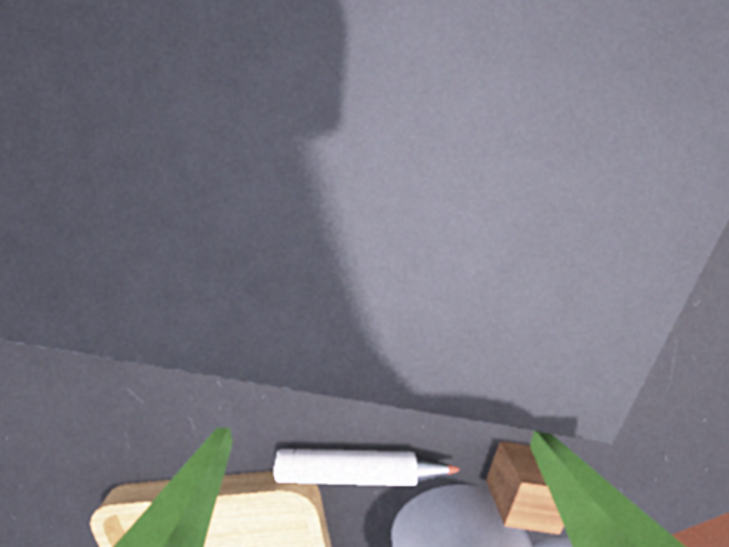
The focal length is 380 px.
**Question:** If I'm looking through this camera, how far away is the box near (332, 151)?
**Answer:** Approximately 77 millimetres.

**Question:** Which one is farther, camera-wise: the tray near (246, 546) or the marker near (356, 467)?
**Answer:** The tray.

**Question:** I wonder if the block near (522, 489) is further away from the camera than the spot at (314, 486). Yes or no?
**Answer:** No.

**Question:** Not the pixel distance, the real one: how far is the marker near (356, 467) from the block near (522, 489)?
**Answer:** Approximately 82 millimetres.

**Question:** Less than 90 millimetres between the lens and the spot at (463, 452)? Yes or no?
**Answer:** No.

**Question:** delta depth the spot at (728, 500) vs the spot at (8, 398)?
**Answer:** Approximately 32 millimetres.

